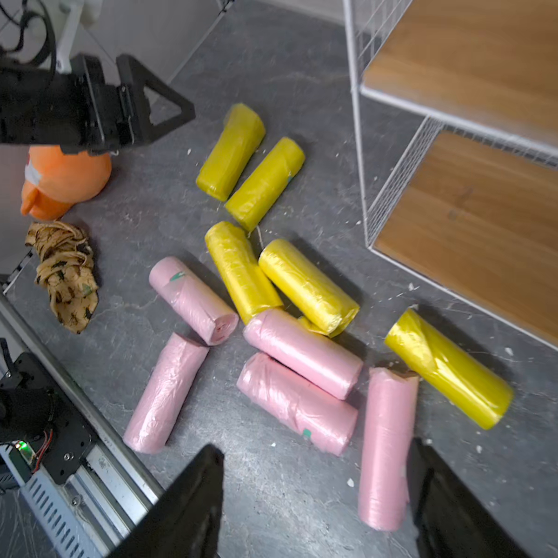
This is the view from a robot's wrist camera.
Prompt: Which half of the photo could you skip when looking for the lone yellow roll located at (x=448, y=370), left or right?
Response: left

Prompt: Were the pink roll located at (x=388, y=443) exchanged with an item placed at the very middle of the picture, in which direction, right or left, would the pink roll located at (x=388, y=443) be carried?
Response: left

